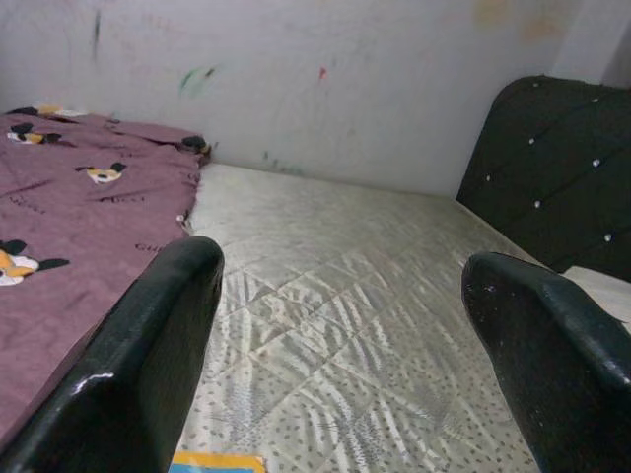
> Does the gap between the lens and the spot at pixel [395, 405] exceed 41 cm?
yes
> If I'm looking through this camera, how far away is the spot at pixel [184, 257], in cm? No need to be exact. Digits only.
8
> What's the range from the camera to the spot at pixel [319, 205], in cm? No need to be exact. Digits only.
125
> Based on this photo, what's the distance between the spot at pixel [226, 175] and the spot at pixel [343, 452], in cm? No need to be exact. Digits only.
98
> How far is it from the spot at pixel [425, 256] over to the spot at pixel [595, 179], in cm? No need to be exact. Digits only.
53
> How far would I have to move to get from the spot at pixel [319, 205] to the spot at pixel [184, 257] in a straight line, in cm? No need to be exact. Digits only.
118
